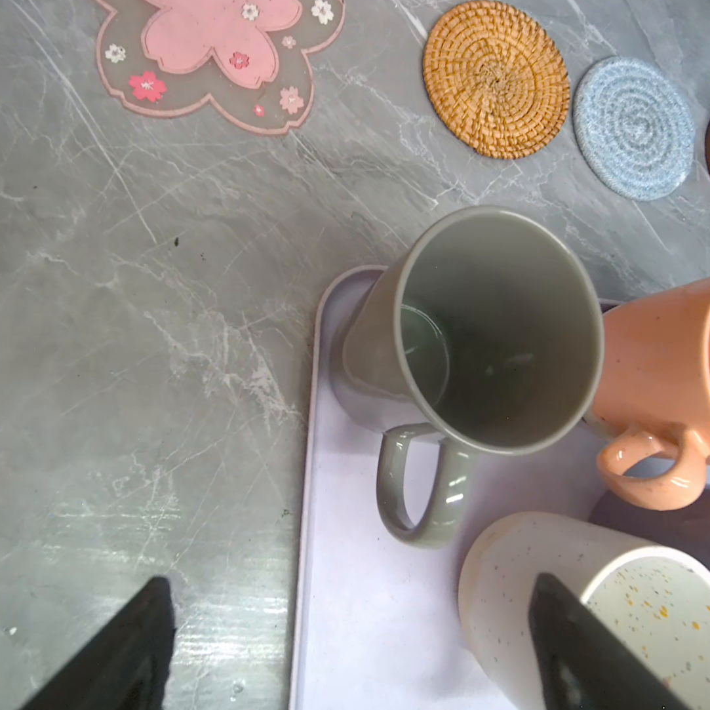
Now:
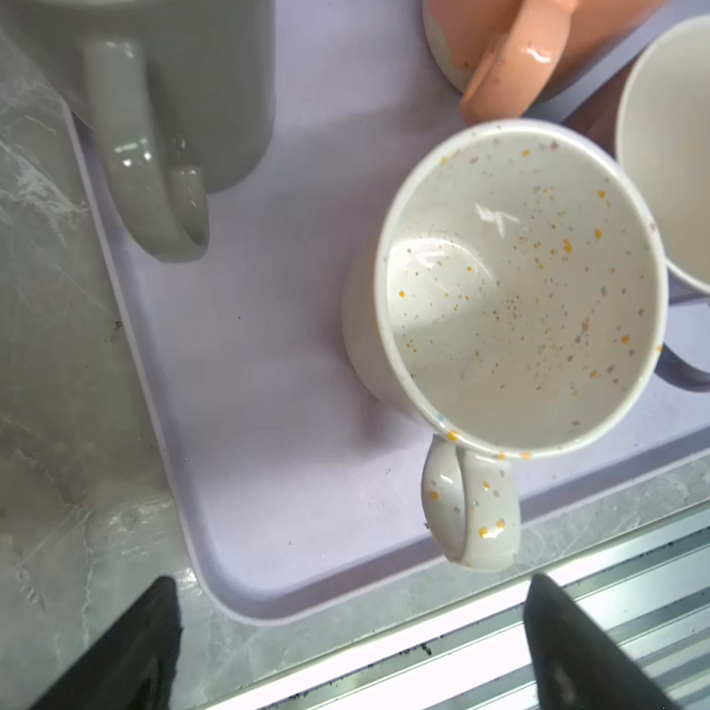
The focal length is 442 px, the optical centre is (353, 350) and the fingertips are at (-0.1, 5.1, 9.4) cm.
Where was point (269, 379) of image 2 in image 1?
[387, 601]
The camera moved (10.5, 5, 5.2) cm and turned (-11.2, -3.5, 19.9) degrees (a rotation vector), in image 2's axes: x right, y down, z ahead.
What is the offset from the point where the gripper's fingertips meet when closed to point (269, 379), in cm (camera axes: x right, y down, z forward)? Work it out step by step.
Same point in image 1: (387, 601)
Lens distortion: small
With the camera's turn undone = (387, 601) rotated by (11.2, 3.5, -19.9) degrees = (474, 472)
Disparity in x = 474 - 269 = 205 px
Pixels from centre = 474 - 353 = 121 px
Depth = (focal length × move right - pixels from centre × move ahead) / disparity = (442 × 10.5 - 121 × 5.2) / 205 = (4641 - 629.2) / 205 = 4011.8 / 205 = 19.6 cm
Right of the camera = (x - centre x) × depth / focal length = (269 - 353) × 19.6 / 442 = -3.7 cm
Down from the camera = (y - centre y) × depth / focal length = (379 - 350) × 19.6 / 442 = 1.3 cm
Offset = (right, down, depth) - fingertips = (-3.7, 1.3, 19.6) - (-0.1, 5.1, 9.4) = (-3.6, -3.8, 10.2) cm
Would the fingertips close on that exact spot? no
